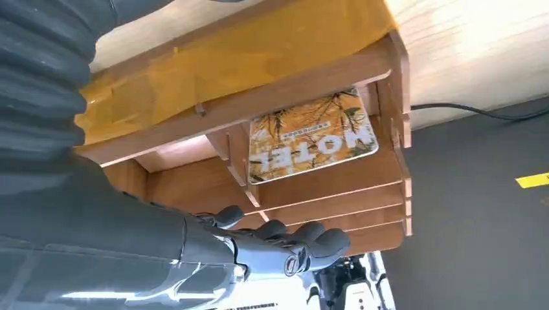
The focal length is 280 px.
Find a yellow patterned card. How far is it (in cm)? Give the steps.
Position in the image: (315, 135)
Edge pixels: (250, 152), (368, 119)
Size in pixels = sqrt((368 - 250)**2 + (152 - 119)**2) = 123 px
Actual size ~ 5.4 cm
Distance = focal length * actual size / size in pixels = 280 * 5.4 / 123 = 12.3 cm
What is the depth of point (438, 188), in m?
0.30
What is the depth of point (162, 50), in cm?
17.8
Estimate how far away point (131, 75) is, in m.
0.18
